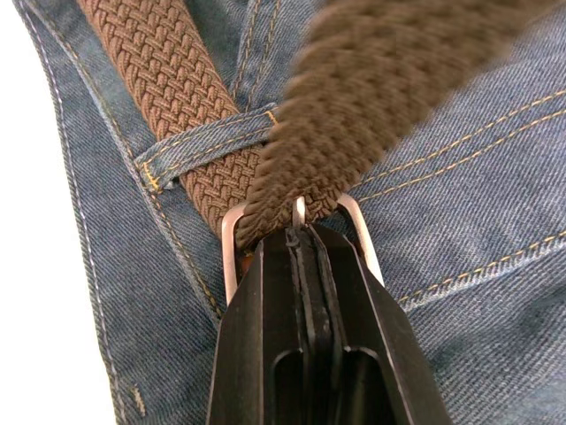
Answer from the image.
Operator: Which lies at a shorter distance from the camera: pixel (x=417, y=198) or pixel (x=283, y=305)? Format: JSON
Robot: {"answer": "pixel (x=283, y=305)"}
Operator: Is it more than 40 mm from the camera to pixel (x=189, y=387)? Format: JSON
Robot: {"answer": true}
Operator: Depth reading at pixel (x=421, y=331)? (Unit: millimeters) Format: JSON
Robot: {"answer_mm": 88}
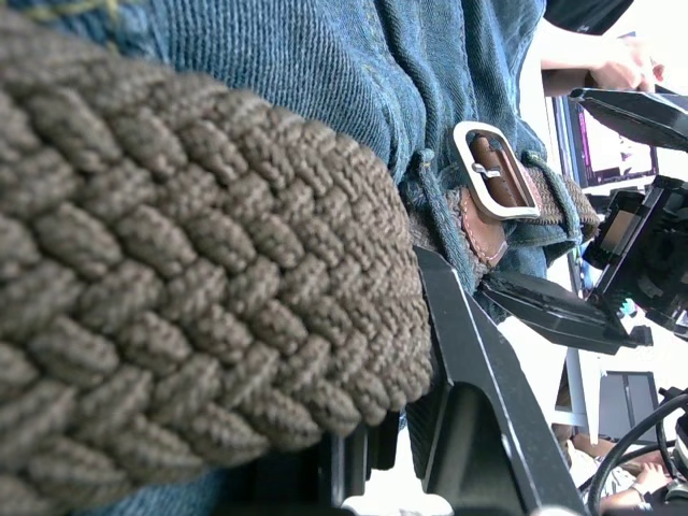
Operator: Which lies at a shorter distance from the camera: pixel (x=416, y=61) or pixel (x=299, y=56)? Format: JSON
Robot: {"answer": "pixel (x=299, y=56)"}
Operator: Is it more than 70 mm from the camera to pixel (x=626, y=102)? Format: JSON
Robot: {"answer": true}
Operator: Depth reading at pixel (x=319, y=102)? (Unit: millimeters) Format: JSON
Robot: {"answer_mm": 82}
